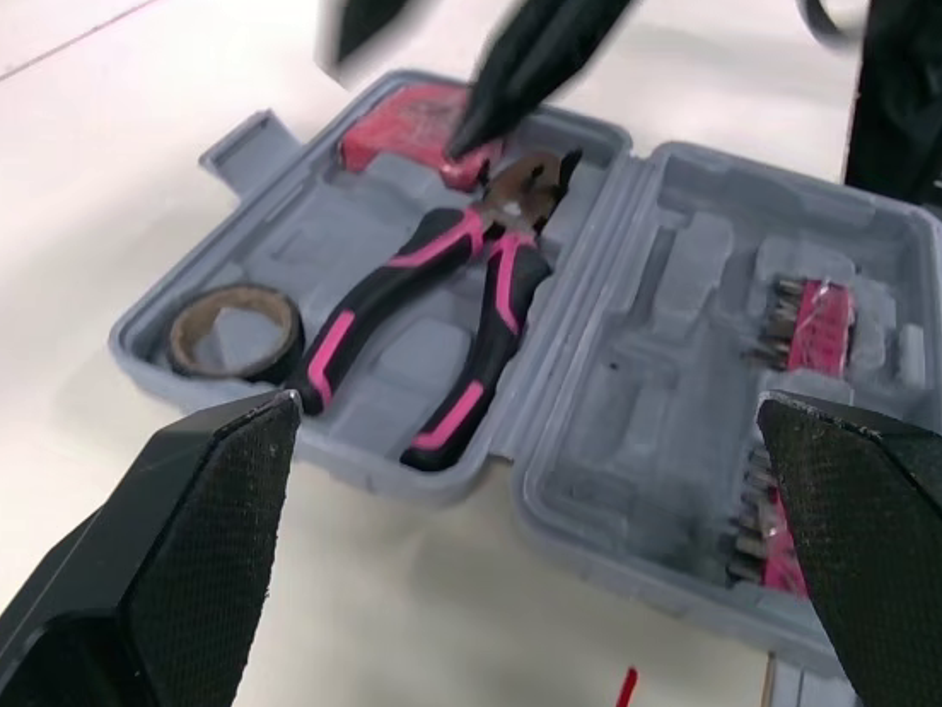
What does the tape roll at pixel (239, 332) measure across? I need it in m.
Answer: The tape roll at pixel (239, 332): about 0.042m.
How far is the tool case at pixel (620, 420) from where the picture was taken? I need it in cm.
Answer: Estimated at 21.1cm.
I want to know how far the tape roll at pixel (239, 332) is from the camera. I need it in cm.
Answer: Roughly 22.0cm from the viewpoint.
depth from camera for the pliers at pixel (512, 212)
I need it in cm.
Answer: It's about 25.8cm away.
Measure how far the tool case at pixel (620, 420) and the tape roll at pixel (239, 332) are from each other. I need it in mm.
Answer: Somewhere around 126mm.
